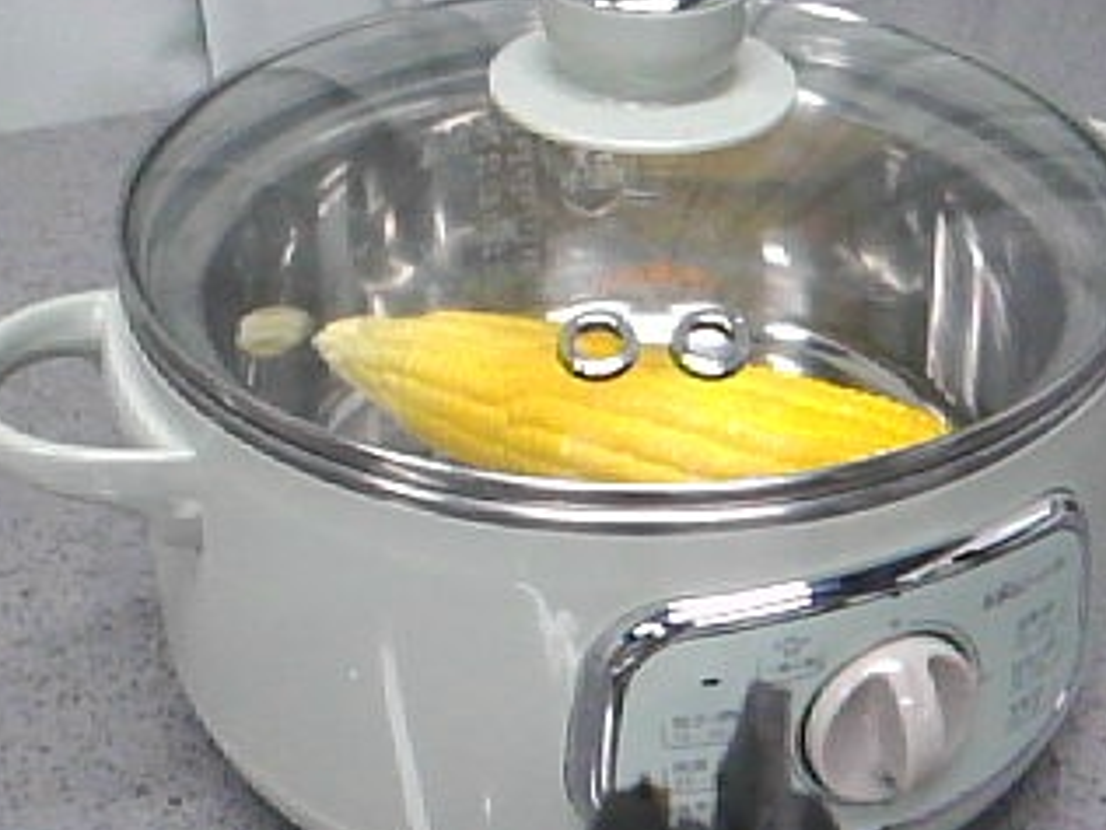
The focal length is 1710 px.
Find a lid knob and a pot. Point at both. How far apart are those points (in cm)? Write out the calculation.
Lid knob: at (638, 61), depth ≈ 36.5 cm
Pot: at (435, 646), depth ≈ 33.6 cm
Gap across the image ≈ 12.8 cm
Depth gap = 36.5 - 33.6 = 2.9 cm
Straight-line distance = sqrt(gap across the image^2 + depth gap^2) = sqrt(12.8^2 + 2.9^2) = 13.1 cm
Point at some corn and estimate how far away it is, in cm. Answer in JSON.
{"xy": [474, 383], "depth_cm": 43.3}
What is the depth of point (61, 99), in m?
0.725
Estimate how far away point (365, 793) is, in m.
0.369
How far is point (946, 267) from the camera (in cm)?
44.8
